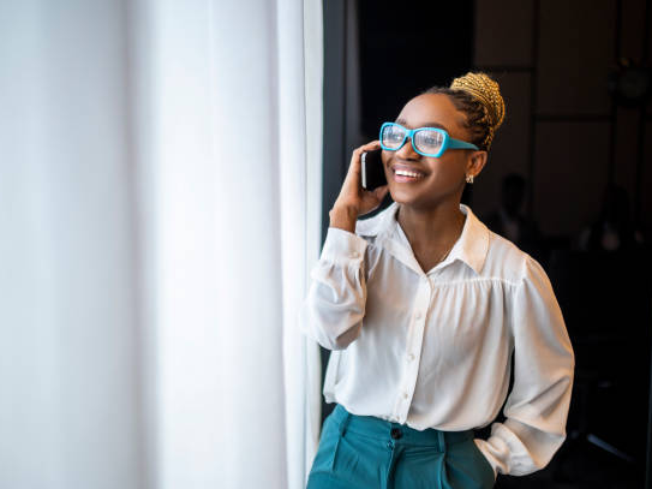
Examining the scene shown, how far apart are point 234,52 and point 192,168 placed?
310mm

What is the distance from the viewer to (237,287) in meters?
1.28

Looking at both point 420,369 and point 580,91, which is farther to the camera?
point 580,91

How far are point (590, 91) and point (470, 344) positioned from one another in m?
0.88

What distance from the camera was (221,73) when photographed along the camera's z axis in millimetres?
1243

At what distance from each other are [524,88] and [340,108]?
20.5 inches

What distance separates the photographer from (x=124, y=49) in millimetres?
1180

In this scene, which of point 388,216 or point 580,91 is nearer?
point 388,216

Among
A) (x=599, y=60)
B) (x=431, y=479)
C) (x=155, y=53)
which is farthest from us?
(x=599, y=60)

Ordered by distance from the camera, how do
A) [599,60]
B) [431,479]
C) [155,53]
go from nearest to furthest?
[431,479]
[155,53]
[599,60]

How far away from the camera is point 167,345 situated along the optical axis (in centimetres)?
126

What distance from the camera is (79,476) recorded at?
1136mm

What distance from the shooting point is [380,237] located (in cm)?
112

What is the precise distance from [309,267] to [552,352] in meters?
0.66

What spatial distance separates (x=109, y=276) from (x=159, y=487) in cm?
58

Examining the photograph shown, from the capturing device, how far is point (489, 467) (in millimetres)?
1069

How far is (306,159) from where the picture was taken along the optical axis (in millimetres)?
1417

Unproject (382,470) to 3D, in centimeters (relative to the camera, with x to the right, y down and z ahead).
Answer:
(12, 46, 103)

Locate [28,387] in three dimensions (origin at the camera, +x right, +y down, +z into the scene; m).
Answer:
(-0.63, 0.30, 1.05)

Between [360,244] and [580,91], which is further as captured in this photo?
[580,91]

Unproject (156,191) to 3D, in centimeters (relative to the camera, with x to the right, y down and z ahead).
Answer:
(-42, -13, 123)

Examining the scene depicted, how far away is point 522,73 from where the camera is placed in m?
1.43

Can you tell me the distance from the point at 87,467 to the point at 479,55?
1.45 m
